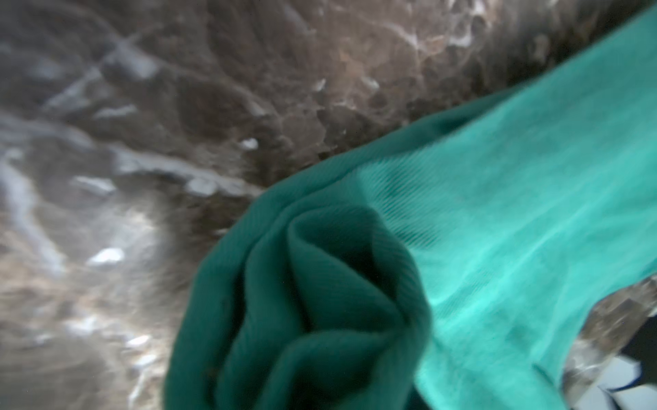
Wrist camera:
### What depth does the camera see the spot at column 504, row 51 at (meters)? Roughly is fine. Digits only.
0.11

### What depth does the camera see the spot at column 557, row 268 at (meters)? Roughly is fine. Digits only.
0.15

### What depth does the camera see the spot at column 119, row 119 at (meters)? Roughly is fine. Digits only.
0.07

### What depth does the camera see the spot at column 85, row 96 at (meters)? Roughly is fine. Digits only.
0.06

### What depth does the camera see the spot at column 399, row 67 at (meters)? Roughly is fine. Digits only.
0.09

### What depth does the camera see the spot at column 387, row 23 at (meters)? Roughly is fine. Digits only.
0.08

